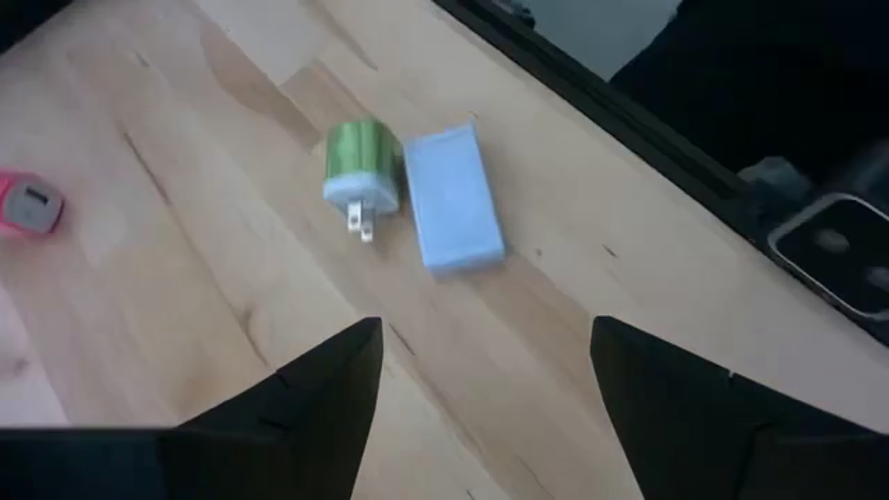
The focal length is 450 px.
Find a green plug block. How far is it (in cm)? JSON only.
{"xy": [360, 164], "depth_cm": 18.0}
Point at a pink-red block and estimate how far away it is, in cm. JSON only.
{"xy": [29, 206], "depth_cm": 22.0}
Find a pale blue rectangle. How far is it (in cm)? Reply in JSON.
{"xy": [454, 197], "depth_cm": 18.4}
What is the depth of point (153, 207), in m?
0.227
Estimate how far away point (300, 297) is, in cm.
20.0
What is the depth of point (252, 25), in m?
0.254
